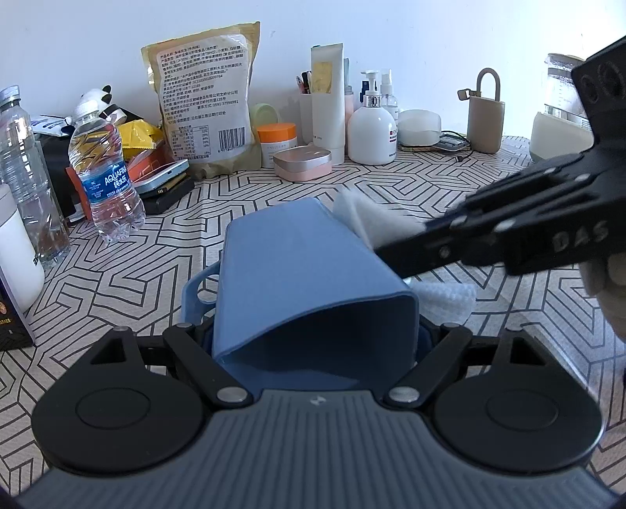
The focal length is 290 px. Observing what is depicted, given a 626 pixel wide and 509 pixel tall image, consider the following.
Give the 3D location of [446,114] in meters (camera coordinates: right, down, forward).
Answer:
(0.304, -0.306, 0.588)

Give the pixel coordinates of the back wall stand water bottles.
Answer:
[104, 172]

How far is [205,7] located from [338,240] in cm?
53.2

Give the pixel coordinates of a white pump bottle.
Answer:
(372,131)

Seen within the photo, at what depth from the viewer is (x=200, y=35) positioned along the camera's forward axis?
308 mm

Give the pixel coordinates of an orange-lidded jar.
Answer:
(277,143)

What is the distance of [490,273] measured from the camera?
20.4 centimetres

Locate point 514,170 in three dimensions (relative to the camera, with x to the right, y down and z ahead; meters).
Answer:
(0.343, -0.129, 0.410)

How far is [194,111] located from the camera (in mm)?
353

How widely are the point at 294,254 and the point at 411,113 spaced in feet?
1.483

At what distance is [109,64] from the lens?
1.168 feet

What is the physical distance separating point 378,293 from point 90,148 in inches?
11.88

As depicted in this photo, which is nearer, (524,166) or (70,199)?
(70,199)

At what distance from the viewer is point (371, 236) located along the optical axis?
0.135 m

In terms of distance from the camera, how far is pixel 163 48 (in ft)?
1.004

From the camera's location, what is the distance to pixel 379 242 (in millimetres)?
135

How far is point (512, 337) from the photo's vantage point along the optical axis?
78 mm

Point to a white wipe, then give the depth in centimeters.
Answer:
(368, 223), 13.5 centimeters

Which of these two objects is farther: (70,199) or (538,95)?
(538,95)

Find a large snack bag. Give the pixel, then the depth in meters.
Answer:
(207, 102), 0.351 meters

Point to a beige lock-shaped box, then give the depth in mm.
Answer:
(487, 118), 446 mm

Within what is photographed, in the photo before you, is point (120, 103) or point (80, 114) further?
point (120, 103)

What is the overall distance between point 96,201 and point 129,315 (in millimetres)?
146
